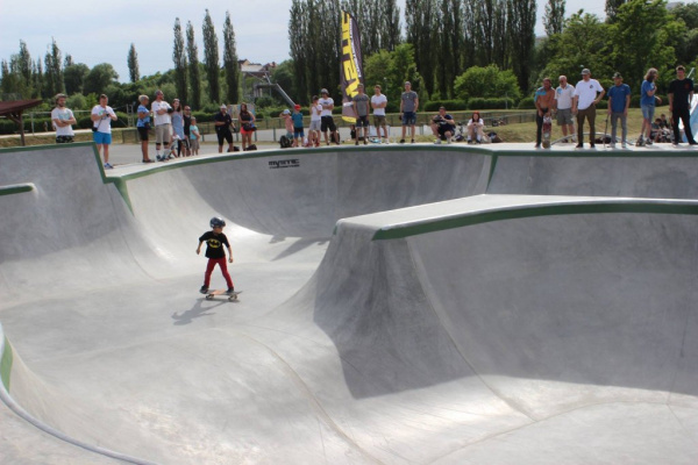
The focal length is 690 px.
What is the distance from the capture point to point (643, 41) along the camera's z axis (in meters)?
44.4

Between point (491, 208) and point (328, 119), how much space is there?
11967mm

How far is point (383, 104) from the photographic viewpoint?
1830cm

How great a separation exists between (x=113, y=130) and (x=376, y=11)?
30619mm

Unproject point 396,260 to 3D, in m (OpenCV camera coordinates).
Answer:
(0.48, 0.29, 6.97)

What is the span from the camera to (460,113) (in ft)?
137

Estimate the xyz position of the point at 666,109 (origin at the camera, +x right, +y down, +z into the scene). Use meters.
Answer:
(17.53, -6.79, 37.97)

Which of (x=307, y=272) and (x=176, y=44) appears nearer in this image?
(x=307, y=272)

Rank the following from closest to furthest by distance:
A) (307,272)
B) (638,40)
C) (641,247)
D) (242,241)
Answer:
1. (641,247)
2. (307,272)
3. (242,241)
4. (638,40)

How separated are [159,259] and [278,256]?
7.97ft

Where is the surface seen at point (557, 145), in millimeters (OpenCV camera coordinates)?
(4594, -1907, 15109)

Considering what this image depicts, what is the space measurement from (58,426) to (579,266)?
5.56m

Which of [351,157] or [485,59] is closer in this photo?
[351,157]

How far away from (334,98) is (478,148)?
167ft

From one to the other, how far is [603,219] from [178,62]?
6190 centimetres

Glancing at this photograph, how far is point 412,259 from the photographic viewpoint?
7.07m

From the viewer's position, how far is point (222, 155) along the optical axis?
1639 centimetres

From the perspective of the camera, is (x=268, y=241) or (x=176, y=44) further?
(x=176, y=44)

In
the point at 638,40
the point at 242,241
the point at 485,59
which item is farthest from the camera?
the point at 485,59

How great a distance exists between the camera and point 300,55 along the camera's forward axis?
65.0m

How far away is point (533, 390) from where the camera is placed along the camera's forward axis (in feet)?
22.2

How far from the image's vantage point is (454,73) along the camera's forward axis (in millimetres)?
60781

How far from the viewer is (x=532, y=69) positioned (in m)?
61.3
